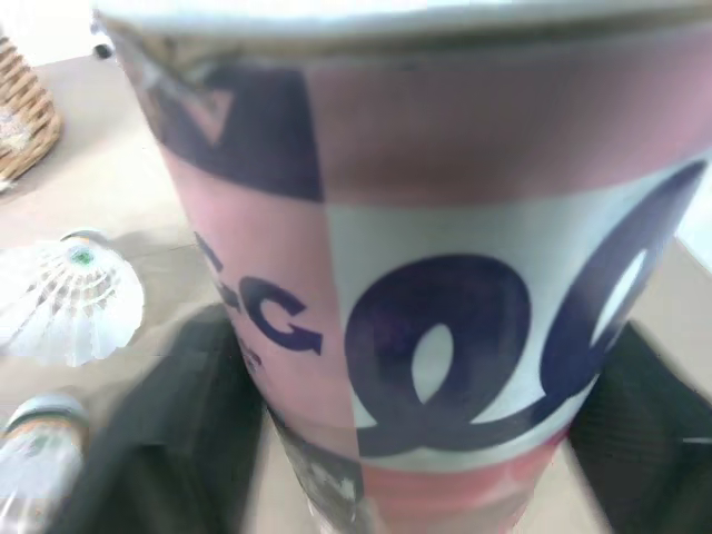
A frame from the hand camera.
The real-world distance between pixel (x=197, y=384) and pixel (x=427, y=278) is approximately 3.6 centimetres.
In this image, the depth of pixel (x=503, y=508) is roughly 7.0 centimetres.
The real-world distance between pixel (x=88, y=251) and pixel (x=180, y=333) is approximately 16.4 centimetres.
In this image, the depth of pixel (x=86, y=283) is roughly 19.3 centimetres.
Along the camera's viewing axis, pixel (x=197, y=384) is 6.0 centimetres out.
Pixel (x=86, y=283) and pixel (x=628, y=352) are 20.6 centimetres apart.
When pixel (x=88, y=251) and pixel (x=427, y=278) are compared by distance to the camera, the closer is pixel (x=427, y=278).
Along the camera's viewing axis, pixel (x=180, y=333) is 6.7 centimetres out.
